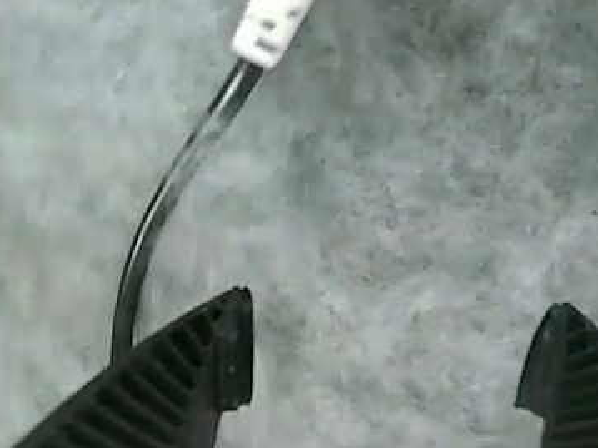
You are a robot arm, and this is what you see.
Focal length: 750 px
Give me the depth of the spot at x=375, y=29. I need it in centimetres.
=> 15.0cm
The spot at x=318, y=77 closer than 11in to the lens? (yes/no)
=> yes
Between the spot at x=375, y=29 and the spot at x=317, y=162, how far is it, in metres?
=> 0.030m
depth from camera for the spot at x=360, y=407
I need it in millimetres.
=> 174mm
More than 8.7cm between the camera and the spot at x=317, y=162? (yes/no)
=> yes
